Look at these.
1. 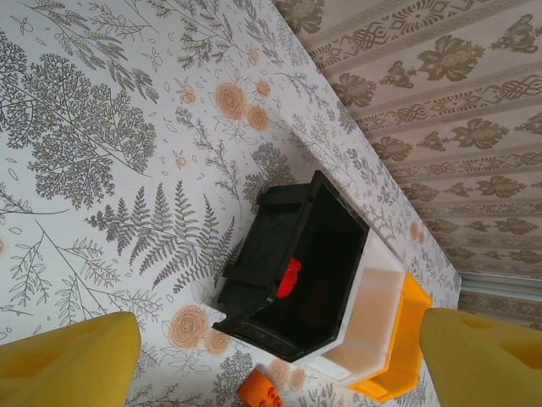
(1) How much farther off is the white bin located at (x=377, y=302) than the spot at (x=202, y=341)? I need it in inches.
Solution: 5.7 in
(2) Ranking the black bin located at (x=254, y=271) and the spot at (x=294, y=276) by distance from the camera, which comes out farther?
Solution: The spot at (x=294, y=276)
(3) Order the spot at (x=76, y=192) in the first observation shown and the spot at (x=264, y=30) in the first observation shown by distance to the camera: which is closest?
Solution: The spot at (x=76, y=192) in the first observation shown
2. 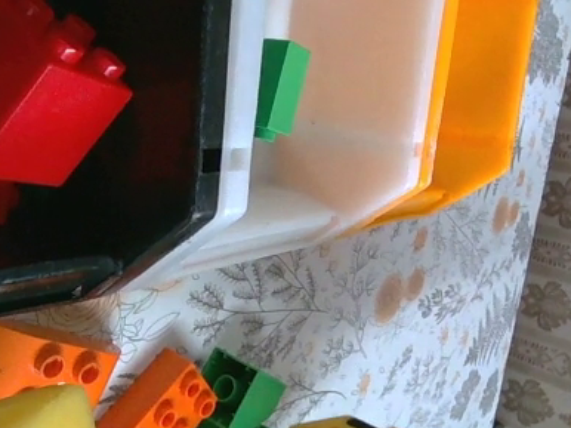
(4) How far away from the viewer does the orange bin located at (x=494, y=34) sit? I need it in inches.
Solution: 13.3 in
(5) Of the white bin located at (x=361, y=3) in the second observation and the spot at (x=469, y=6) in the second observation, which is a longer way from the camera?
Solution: The spot at (x=469, y=6) in the second observation
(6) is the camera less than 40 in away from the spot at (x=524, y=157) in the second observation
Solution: Yes
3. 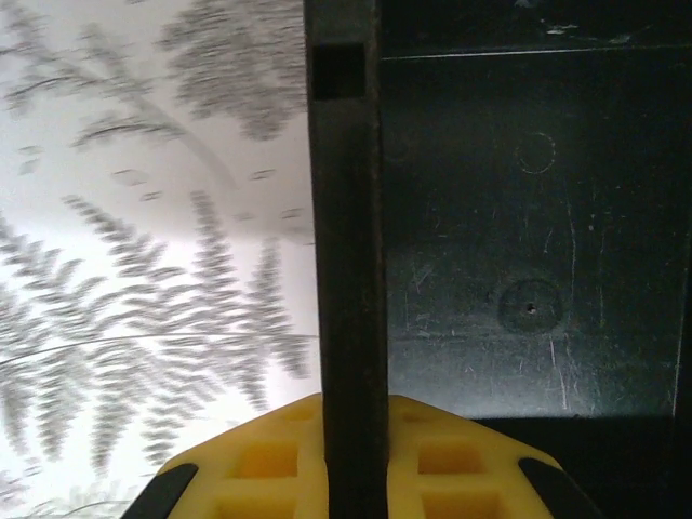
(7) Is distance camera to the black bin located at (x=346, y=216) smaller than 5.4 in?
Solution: Yes
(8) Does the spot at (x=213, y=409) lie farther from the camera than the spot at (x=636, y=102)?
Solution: Yes
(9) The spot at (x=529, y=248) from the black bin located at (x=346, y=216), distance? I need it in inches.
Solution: 3.5 in
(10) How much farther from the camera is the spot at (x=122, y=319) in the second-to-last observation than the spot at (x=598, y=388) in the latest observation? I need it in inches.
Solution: 4.6 in
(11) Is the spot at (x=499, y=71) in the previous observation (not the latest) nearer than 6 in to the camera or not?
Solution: No
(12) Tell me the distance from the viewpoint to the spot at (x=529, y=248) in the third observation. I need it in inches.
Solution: 5.1 in
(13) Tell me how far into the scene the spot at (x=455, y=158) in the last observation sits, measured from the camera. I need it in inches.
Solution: 4.9 in
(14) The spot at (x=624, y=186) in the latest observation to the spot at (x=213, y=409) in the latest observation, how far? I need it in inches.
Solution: 6.0 in
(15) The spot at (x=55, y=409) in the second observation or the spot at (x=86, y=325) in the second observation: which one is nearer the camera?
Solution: The spot at (x=55, y=409) in the second observation
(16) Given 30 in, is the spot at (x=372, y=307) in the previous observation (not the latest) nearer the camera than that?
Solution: Yes
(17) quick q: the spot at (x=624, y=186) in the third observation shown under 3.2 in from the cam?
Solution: No
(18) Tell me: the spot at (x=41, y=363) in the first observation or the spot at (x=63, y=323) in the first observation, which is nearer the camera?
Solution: The spot at (x=41, y=363) in the first observation
